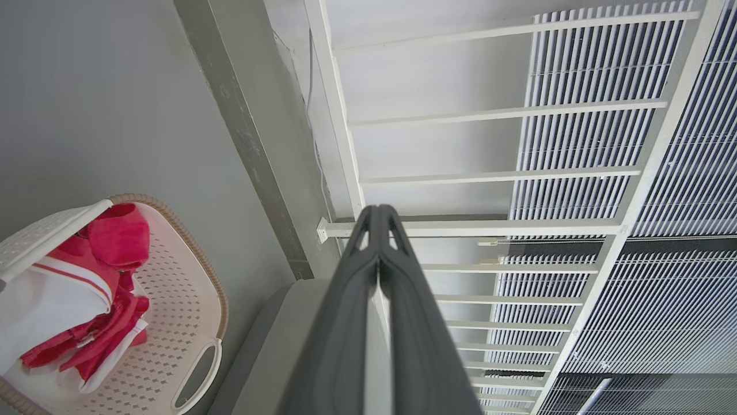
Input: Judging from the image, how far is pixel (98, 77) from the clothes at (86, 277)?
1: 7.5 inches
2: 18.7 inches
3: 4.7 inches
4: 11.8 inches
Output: 4
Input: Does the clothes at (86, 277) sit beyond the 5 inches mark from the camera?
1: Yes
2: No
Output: 1
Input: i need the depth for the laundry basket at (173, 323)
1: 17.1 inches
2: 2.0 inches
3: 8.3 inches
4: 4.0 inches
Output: 1
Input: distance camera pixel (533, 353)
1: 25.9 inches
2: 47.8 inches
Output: 2
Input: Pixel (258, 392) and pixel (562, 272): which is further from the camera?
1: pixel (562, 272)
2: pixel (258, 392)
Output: 1
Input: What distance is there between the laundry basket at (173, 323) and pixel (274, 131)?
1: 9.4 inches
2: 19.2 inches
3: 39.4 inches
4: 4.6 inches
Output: 2
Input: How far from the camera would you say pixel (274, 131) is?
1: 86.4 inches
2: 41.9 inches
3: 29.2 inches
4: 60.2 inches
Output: 3
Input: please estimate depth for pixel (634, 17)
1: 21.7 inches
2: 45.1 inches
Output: 1
